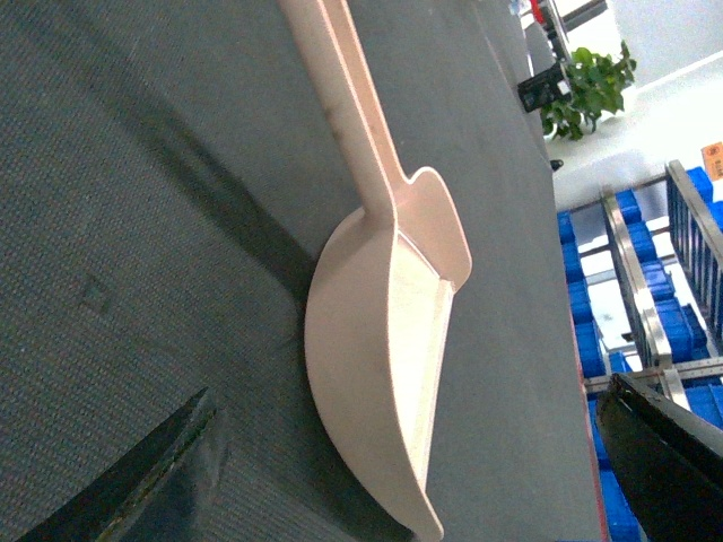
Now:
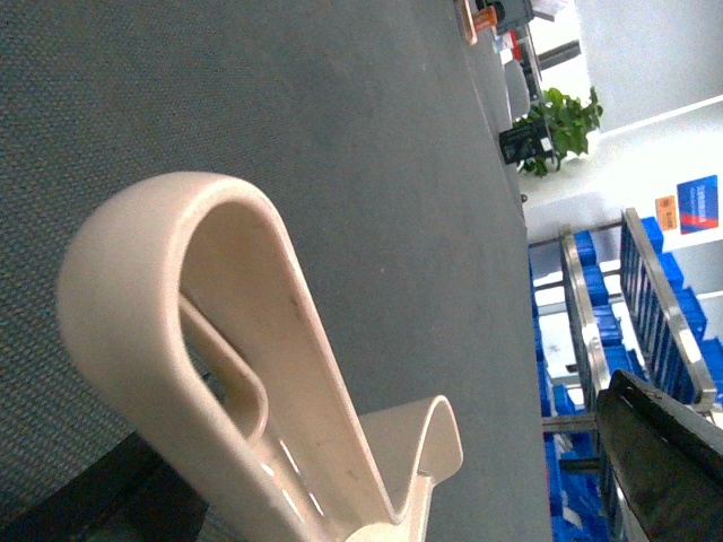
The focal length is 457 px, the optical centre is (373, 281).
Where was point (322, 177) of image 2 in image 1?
hidden
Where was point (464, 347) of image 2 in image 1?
[481, 228]
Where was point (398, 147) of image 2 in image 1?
[410, 65]
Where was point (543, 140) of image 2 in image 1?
[560, 84]
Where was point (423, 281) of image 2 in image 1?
[438, 165]
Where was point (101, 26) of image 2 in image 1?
out of view
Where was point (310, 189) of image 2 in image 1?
hidden
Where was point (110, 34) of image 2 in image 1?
out of view
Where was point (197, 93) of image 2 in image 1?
out of view
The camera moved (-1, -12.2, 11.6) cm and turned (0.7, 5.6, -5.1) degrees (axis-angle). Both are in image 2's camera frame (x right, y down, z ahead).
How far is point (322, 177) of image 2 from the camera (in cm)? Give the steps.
In image 1: hidden, so can't triangulate
Depth by eye ≈ 27.8 cm
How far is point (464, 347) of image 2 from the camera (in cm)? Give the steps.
In image 1: (481, 228)
Lens distortion: small
With the camera's turn undone = (481, 228) rotated by (-0.7, -5.6, 5.1) degrees = (439, 242)
Shift in y = 242 − 347 = -105 px
Pixels from centre = 242 − 281 = -39 px
Depth = (focal length × move down − pixels from centre × move ahead) ÷ shift = (457 × (-12.2) − (-39) × 11.6) ÷ (-105) = (-5575.4 − (-452.4)) ÷ (-105) = -5123 ÷ (-105) = 48.8 cm
